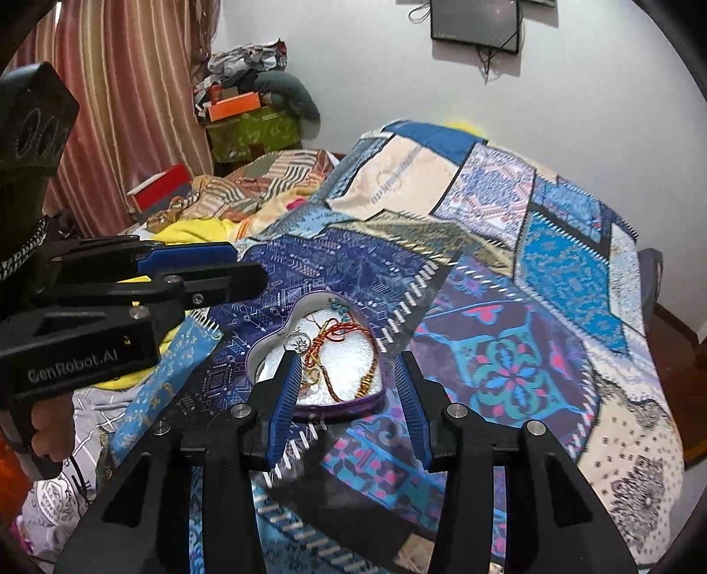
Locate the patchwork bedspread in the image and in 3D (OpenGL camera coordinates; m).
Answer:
(507,362), at (0.131, -0.057, -0.186)

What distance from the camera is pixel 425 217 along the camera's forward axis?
1.436 ft

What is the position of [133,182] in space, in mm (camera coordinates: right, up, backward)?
(-1260, 655, -1172)

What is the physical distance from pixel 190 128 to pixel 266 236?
1.533 metres

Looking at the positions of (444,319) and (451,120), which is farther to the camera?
(451,120)

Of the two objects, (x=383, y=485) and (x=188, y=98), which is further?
(x=188, y=98)

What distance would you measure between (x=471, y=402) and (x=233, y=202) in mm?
810

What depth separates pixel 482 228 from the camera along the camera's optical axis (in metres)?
0.428

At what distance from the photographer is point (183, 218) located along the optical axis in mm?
700

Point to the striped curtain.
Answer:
(110, 110)

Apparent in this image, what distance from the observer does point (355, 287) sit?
250 millimetres

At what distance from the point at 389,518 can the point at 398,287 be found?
0.189m

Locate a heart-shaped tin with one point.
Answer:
(338, 405)

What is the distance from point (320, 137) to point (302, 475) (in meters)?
1.730

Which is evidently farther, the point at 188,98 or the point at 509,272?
the point at 188,98

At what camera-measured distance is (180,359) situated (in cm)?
22.2

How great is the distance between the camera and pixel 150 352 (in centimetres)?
6.6

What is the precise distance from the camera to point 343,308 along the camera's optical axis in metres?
0.221

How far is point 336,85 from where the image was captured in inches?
46.98

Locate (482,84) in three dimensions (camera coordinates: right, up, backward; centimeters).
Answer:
(61.1, 91.8, -82.9)
